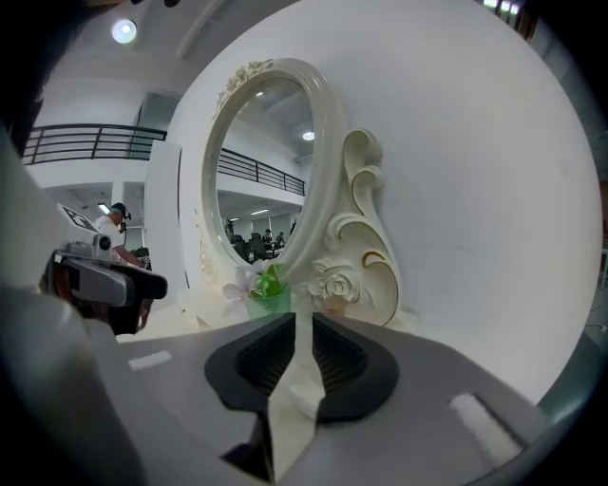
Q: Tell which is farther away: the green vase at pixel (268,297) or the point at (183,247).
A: the point at (183,247)
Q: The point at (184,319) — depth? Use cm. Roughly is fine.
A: 39cm from the camera.
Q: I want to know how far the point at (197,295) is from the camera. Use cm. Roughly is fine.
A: Somewhere near 43cm.
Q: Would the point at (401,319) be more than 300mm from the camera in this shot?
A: nope
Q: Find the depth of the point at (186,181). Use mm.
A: Somewhere near 712mm.
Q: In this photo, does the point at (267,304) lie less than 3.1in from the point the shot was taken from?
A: nope
